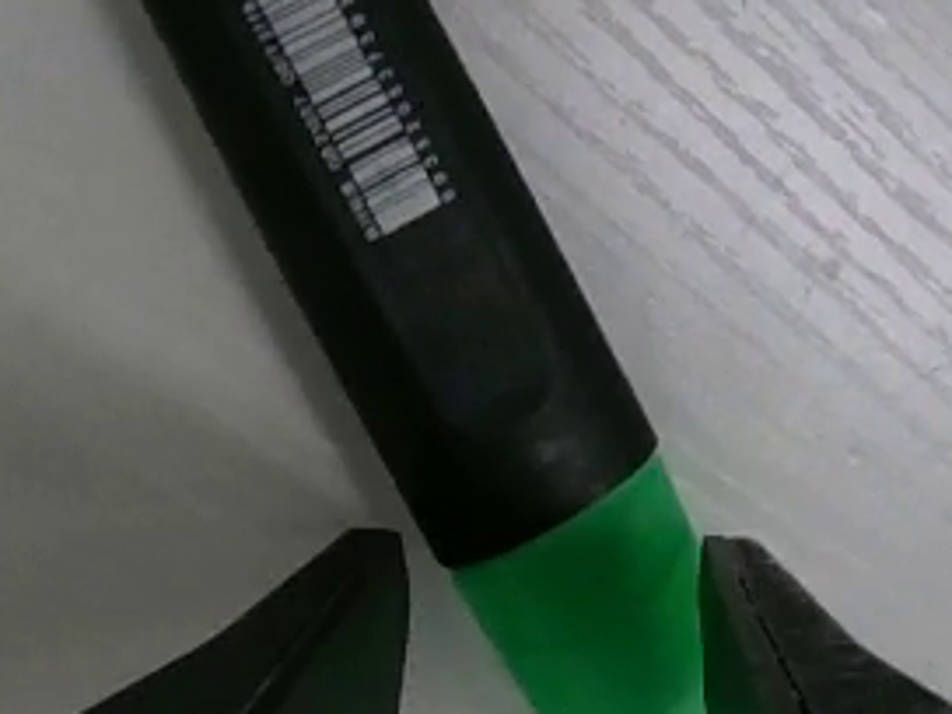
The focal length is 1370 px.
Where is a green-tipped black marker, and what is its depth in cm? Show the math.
Position in the image: (337, 103)
Opposite edges: (329, 360), (552, 242)
Span in the image = √((552 − 329)² + (360 − 242)²) = 252 px
Actual span ≈ 2.5 cm
Depth = focal length × actual span / span in the image = 1370 × 2.5 / 252 = 13.6 cm
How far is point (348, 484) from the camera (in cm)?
15.1
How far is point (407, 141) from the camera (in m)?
0.133
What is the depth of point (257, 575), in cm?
15.0
